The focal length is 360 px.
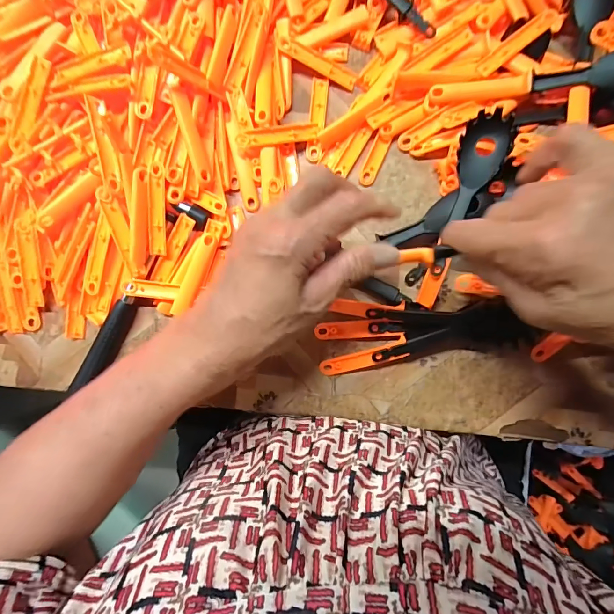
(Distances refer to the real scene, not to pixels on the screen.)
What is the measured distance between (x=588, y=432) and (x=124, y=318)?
1.351ft

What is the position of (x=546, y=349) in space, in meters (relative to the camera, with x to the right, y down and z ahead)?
(0.203, 0.036, 0.307)

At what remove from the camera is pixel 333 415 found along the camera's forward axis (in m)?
0.314

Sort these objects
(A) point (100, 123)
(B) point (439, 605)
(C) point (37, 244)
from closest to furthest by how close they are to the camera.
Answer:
(B) point (439, 605), (A) point (100, 123), (C) point (37, 244)

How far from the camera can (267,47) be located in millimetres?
317

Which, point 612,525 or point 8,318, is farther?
point 612,525

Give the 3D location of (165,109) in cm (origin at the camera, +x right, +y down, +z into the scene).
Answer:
(-11.7, -16.4, 30.0)

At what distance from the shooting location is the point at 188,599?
168 mm

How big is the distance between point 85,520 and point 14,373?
7.10 inches

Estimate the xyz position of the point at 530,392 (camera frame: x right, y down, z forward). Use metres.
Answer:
(0.192, 0.074, 0.312)

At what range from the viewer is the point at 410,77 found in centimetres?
31.0

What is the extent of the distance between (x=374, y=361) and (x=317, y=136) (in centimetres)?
20.2

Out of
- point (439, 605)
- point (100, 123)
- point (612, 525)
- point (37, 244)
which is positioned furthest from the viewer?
point (612, 525)

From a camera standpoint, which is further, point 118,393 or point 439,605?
point 118,393

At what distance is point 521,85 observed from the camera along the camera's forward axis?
290 millimetres

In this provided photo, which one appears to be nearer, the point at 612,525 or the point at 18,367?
the point at 18,367

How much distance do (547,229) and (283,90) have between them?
0.259m

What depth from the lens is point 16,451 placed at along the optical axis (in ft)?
0.738

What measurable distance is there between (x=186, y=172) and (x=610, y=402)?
16.12 inches

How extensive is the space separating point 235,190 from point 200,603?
0.289m

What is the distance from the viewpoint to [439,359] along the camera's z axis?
31.8 centimetres

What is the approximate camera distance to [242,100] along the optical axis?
30.9 centimetres

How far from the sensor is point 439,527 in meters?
0.198
